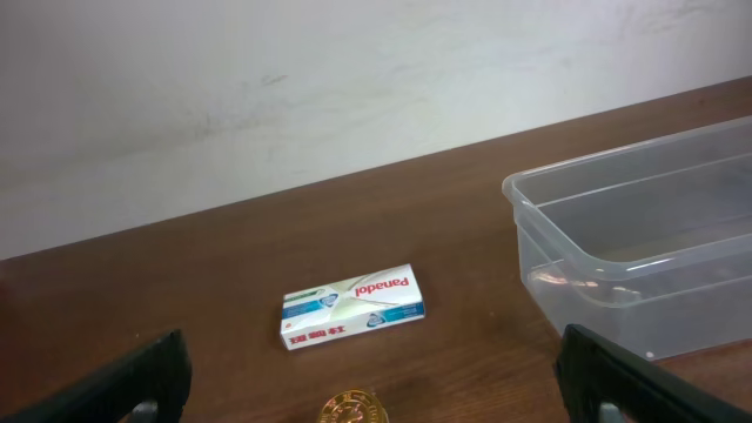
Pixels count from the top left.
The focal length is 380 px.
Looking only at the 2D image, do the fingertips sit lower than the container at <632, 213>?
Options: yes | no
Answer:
yes
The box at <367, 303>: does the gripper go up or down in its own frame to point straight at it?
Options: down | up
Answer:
down
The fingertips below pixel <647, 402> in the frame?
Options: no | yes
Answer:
no
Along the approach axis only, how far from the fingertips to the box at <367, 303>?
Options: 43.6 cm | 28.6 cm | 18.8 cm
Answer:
18.8 cm
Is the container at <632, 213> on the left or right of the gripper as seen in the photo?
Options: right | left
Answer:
right
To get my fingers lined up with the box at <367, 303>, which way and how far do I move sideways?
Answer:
Left by 0.9 cm.
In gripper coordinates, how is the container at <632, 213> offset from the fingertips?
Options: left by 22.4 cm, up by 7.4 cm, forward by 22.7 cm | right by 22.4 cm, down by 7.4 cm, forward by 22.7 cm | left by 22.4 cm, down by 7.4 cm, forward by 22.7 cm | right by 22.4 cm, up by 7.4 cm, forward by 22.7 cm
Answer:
right by 22.4 cm, down by 7.4 cm, forward by 22.7 cm
